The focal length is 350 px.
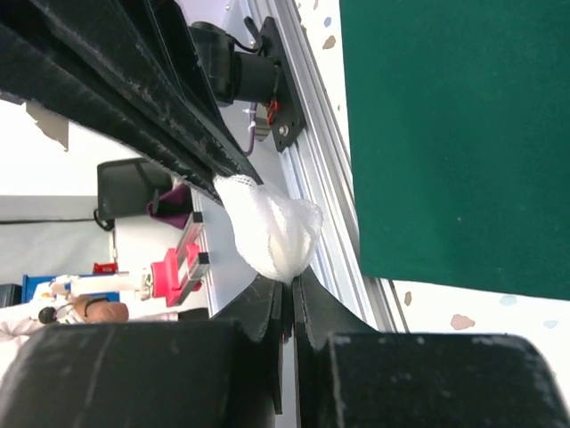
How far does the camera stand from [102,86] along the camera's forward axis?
0.092m

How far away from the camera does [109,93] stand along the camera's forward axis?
3.67 inches

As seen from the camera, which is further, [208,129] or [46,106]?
[208,129]

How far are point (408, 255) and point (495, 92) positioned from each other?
13.9cm

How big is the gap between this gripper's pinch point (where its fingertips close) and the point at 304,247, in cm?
4.2

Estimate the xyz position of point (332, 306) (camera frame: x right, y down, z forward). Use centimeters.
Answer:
(1.0, 2.2, 8.9)

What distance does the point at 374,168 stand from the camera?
0.332 metres

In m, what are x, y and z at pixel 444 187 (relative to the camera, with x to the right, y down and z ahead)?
(0.116, -0.024, 0.265)

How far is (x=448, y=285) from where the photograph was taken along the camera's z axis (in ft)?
0.872

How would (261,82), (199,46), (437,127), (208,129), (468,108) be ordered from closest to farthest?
(208,129), (468,108), (437,127), (199,46), (261,82)

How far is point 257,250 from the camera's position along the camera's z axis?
4.04 inches

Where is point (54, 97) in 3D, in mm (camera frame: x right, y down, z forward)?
(-59, -30, 86)

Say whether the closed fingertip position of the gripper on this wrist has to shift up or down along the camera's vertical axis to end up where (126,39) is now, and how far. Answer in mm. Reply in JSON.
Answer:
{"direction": "up", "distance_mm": 62}

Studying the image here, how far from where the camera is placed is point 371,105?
333 millimetres

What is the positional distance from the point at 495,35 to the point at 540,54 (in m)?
0.035

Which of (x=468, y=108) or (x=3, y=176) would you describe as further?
(x=3, y=176)

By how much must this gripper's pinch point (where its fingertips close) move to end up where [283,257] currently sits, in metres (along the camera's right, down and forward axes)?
(-0.001, -0.007, -0.043)

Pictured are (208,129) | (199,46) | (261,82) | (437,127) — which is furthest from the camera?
(261,82)

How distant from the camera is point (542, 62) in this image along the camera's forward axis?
203mm

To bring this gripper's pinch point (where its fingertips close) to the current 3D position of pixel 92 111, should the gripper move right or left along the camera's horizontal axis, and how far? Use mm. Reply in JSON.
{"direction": "left", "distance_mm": 51}

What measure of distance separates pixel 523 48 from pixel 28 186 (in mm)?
2628

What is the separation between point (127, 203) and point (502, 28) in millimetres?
2341

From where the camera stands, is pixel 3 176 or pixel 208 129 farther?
pixel 3 176

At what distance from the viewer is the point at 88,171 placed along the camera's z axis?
7.617 ft

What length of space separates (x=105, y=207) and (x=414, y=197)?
2324 mm

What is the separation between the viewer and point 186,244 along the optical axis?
3.096 feet

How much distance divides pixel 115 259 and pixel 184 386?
7.755 feet
